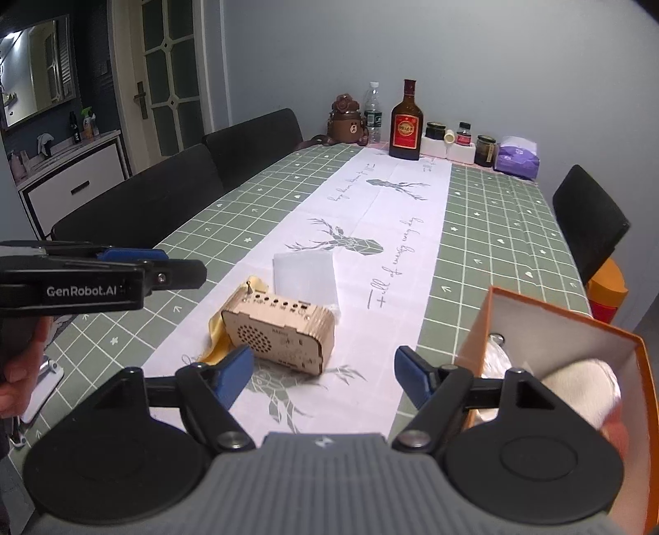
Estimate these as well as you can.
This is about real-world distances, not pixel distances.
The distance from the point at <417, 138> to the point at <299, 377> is 78.9 cm.
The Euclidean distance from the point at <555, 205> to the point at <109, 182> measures 225.2 cm.
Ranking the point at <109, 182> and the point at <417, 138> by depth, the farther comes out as the point at <109, 182>.
